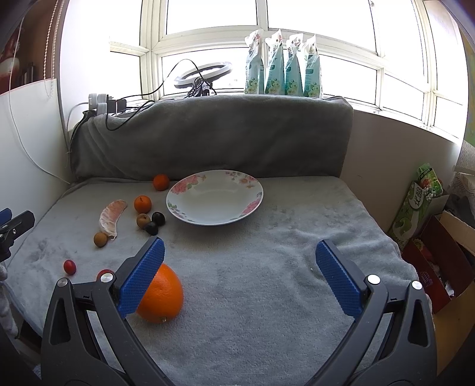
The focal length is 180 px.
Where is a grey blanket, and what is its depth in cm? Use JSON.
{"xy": [261, 318], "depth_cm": 15.9}
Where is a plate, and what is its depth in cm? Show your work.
Location: (211, 197)
Endpoints: (166, 197), (262, 197)
Span in pixels = 262 - 166 = 96 px
True span ~ 17.6 cm
Depth = focal length * true span / span in pixels = 180 * 17.6 / 96 = 33.0 cm
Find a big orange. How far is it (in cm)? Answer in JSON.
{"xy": [162, 302], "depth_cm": 13.8}
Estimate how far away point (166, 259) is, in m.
0.234
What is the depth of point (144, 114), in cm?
34.4
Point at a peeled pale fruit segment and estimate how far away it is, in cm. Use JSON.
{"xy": [109, 216], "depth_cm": 29.5}
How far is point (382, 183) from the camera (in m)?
0.449
